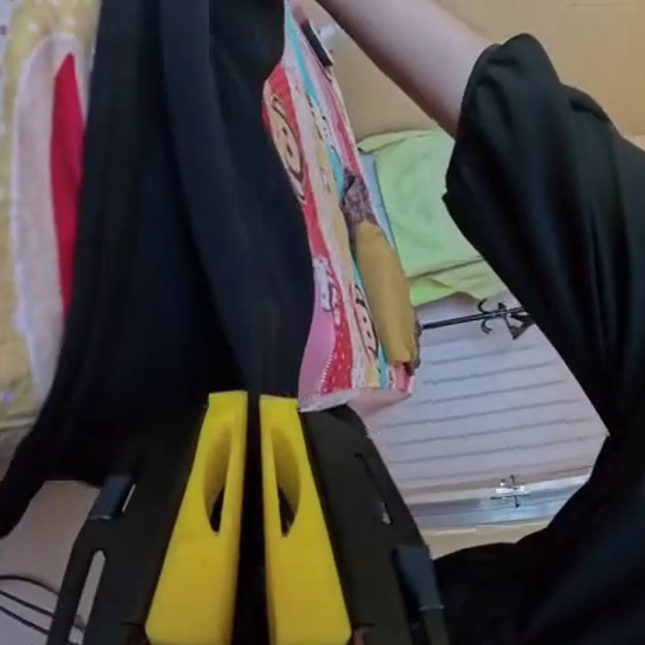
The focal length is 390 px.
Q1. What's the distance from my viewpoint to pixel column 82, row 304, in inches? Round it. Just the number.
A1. 7

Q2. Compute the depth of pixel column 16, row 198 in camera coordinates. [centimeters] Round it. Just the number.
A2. 14

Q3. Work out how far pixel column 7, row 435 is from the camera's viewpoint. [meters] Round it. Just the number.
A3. 0.15

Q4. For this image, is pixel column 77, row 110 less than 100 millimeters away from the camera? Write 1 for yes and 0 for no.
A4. 0

